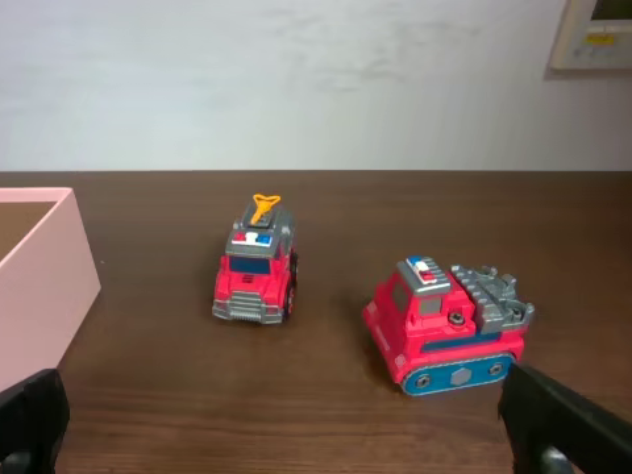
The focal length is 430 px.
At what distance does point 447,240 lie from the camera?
0.474m

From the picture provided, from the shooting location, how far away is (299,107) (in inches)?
23.53

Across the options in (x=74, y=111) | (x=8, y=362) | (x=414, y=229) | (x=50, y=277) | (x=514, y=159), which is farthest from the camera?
(x=514, y=159)

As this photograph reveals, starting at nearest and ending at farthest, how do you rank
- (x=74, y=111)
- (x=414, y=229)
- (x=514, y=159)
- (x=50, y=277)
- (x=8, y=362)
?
1. (x=8, y=362)
2. (x=50, y=277)
3. (x=414, y=229)
4. (x=74, y=111)
5. (x=514, y=159)

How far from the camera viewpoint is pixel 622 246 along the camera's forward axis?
47.8cm

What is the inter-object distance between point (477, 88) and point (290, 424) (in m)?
0.516

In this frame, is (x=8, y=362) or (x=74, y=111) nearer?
(x=8, y=362)

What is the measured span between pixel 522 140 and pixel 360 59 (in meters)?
0.266

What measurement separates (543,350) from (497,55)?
1.338ft

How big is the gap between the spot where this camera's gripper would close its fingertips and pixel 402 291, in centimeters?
20.5

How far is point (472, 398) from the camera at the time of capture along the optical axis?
300 mm

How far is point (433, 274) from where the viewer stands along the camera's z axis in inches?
11.07

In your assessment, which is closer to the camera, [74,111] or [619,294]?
[619,294]

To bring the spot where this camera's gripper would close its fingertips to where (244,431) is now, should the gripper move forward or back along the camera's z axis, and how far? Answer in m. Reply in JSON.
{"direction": "forward", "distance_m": 0.173}

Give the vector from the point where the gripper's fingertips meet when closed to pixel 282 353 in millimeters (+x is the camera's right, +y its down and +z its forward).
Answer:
(-16, 54, 229)

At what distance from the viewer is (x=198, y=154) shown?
62.2 centimetres

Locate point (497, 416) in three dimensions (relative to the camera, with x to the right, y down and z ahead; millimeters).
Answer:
(117, 117, 289)

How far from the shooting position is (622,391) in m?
0.313

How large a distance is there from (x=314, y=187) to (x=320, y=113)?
0.361 feet

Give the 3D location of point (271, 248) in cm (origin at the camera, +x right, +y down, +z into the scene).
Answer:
(-3.4, 0.8, 32.3)

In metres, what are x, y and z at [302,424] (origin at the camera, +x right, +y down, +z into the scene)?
(-0.009, 0.120, 0.274)

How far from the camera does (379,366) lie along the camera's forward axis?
1.046ft

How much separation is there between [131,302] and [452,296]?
0.261m

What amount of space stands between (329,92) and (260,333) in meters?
0.378

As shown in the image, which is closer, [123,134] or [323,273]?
[323,273]

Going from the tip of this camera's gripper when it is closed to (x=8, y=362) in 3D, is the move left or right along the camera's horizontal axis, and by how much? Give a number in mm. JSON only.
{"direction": "left", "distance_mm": 177}

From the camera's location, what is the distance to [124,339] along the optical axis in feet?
1.067
